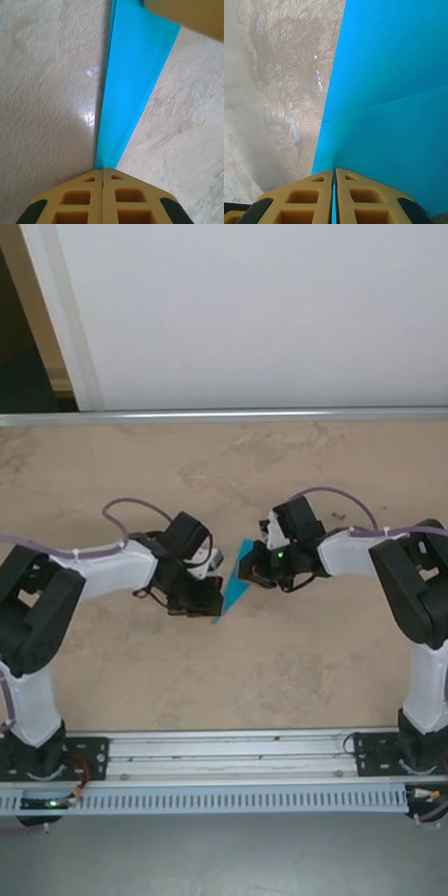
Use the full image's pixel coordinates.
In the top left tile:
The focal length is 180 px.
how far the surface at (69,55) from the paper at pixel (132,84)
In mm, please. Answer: 33
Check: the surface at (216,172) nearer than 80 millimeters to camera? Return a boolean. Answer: False
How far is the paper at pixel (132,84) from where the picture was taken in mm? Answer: 86
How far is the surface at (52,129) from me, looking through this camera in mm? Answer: 72
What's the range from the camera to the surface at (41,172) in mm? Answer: 75
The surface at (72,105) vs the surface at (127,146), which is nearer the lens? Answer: surface at (72,105)
